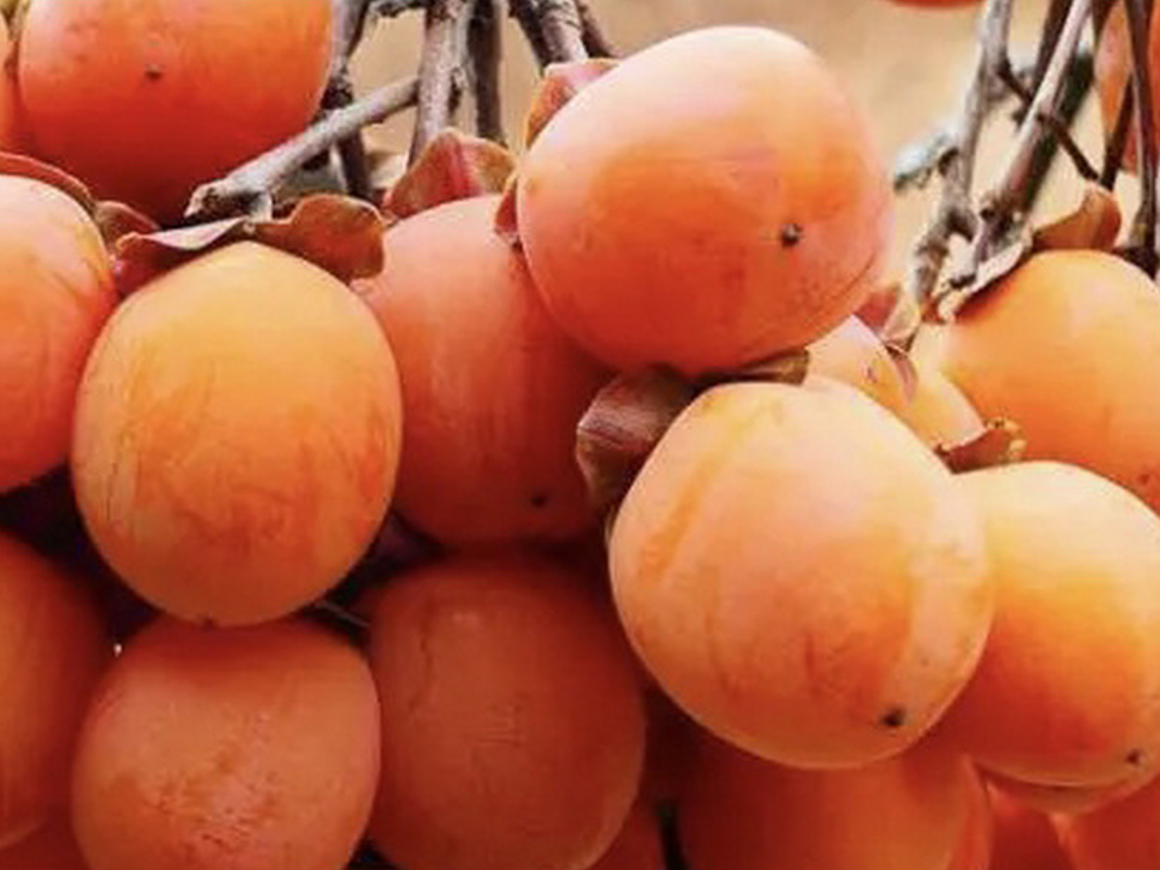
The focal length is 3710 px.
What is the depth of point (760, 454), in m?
0.570
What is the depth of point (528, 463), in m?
0.594
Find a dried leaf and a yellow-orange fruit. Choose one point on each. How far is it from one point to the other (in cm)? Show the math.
Dried leaf: at (289, 232), depth ≈ 60.1 cm
Yellow-orange fruit: at (705, 202), depth ≈ 57.3 cm
Offset in the image plane ≈ 6.5 cm
Depth offset = 60.1 - 57.3 = 2.8 cm
Total distance = √(offset in the image plane² + depth offset²) = √(6.5² + 2.8²) = 7.1 cm
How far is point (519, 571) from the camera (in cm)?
60.5
